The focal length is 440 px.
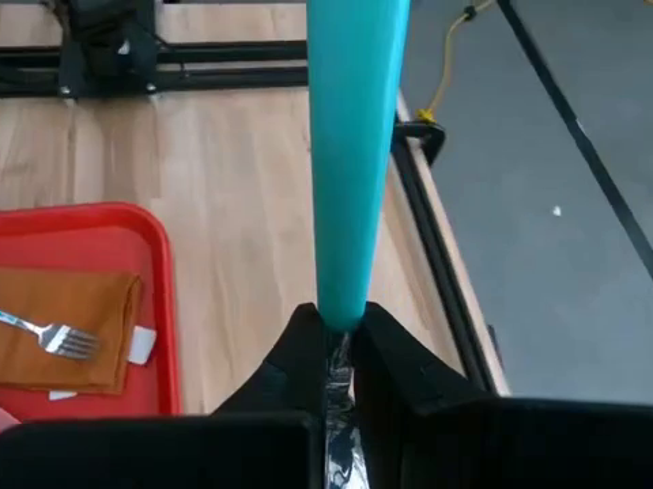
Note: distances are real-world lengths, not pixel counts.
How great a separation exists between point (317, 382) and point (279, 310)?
42.2 cm

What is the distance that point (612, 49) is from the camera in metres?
2.345

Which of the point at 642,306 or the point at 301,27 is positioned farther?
the point at 642,306

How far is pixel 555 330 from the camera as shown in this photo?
5.013 ft

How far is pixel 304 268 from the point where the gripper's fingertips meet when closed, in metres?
0.403

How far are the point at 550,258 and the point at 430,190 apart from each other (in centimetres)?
127.5

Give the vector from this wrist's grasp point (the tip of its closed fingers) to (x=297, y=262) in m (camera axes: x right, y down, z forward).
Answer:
(-0.036, 0.002, 0.402)

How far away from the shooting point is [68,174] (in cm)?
50.8

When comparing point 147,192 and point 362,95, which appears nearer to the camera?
point 362,95

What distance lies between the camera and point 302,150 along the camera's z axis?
0.590m

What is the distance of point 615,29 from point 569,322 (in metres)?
1.789

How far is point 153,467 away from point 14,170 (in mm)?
594

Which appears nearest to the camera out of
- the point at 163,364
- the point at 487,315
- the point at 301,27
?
the point at 163,364

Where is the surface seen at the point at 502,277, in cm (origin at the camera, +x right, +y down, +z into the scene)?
(60.7, 11.6, 158.8)

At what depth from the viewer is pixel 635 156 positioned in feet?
6.555

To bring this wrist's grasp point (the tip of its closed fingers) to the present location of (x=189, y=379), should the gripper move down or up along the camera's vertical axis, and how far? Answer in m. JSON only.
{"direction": "down", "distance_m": 0.116}

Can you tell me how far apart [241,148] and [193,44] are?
18.9 centimetres

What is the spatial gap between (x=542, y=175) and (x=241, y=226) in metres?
1.663

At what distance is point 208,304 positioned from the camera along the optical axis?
0.469 m

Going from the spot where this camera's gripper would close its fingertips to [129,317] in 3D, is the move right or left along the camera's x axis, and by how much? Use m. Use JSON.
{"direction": "left", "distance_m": 0.199}

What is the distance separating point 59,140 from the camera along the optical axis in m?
0.526

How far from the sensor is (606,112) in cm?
210.9

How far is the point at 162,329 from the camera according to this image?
0.435m

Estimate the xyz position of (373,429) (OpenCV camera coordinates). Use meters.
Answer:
(0.008, 0.032, 0.076)

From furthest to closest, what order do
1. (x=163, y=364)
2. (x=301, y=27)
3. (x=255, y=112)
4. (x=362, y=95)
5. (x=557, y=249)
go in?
1. (x=557, y=249)
2. (x=301, y=27)
3. (x=255, y=112)
4. (x=163, y=364)
5. (x=362, y=95)

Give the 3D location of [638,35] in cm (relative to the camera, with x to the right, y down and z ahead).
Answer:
(162.5, -109.2, 244.0)

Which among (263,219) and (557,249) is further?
(557,249)
